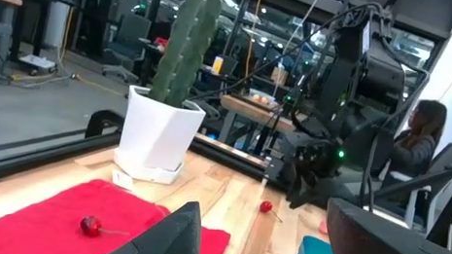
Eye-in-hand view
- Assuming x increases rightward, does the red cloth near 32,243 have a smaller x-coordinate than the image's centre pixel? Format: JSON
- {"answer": "yes"}
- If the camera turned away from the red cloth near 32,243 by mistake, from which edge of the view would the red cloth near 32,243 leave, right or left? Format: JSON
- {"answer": "left"}
